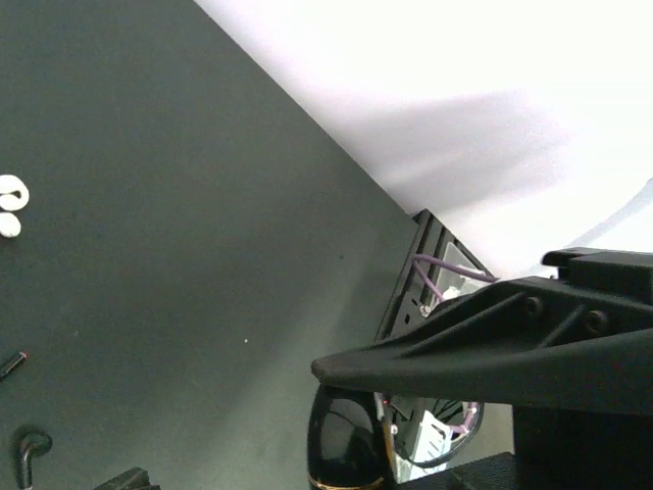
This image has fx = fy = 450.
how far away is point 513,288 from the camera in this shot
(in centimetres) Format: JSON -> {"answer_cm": 14.6}
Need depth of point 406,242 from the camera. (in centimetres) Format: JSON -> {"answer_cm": 65.5}
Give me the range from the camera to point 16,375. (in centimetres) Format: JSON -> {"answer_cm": 27.0}
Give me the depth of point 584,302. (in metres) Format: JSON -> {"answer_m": 0.124}
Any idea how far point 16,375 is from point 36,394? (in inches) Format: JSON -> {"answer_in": 0.7}
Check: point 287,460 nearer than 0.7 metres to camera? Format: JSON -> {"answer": true}
